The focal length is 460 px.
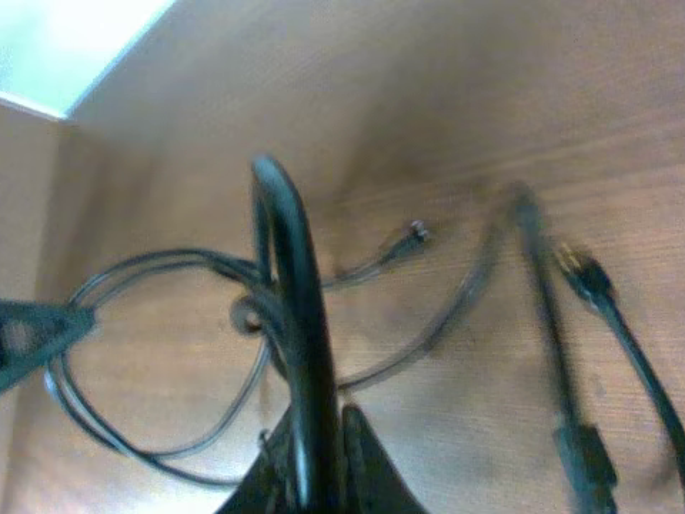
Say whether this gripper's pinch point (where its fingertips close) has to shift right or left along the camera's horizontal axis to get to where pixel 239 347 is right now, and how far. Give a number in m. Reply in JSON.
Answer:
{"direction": "left", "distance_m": 0.084}

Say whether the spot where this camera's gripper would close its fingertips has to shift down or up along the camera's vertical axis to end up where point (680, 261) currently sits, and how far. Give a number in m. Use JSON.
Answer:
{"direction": "up", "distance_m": 0.032}

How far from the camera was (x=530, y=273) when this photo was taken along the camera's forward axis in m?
0.233

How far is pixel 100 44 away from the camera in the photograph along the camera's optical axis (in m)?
0.727

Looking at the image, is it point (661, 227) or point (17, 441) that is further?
point (17, 441)

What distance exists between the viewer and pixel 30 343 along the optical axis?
290mm

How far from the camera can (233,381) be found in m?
0.387

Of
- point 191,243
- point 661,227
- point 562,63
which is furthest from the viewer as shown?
point 191,243

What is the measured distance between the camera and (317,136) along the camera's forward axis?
1.195 ft

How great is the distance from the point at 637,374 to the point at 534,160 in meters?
0.112

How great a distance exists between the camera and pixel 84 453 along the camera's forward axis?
574mm

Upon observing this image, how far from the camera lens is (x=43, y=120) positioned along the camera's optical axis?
0.925 metres

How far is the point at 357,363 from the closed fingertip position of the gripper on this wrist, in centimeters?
20.7

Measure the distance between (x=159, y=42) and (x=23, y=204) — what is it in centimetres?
48.6

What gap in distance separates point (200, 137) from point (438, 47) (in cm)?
29.6

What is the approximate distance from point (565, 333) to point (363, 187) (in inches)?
6.31

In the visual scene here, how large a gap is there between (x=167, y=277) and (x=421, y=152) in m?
0.325

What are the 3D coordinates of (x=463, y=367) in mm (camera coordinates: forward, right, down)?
(250, 64, 59)

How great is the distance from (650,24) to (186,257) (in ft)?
1.349

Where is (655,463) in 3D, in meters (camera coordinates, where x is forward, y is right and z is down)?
(0.187, 0.125, 0.082)

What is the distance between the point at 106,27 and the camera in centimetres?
69.2

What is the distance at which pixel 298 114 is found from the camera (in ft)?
1.263

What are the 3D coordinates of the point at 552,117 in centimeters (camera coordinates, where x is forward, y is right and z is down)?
(23.9, 10.8, -7.1)

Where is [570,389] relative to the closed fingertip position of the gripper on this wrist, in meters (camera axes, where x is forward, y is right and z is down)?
(0.118, 0.107, 0.026)

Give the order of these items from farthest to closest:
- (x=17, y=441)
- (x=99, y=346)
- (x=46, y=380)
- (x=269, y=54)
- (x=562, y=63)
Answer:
(x=17, y=441) → (x=46, y=380) → (x=99, y=346) → (x=269, y=54) → (x=562, y=63)

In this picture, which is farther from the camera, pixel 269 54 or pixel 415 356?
pixel 269 54

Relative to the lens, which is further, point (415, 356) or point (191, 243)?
point (191, 243)
